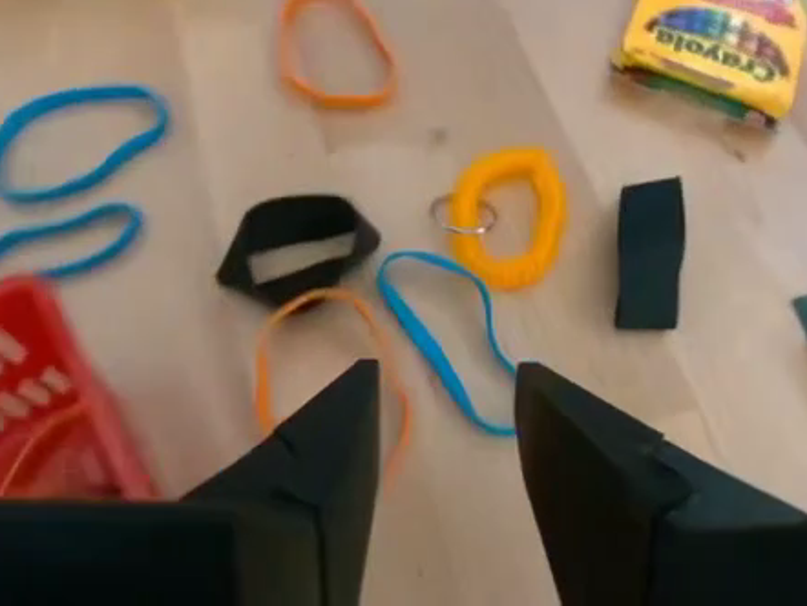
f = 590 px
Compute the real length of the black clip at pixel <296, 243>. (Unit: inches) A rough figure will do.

2

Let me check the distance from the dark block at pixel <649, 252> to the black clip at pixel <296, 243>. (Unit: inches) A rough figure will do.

5

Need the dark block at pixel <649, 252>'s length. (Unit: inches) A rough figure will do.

2

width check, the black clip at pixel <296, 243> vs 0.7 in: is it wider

Yes

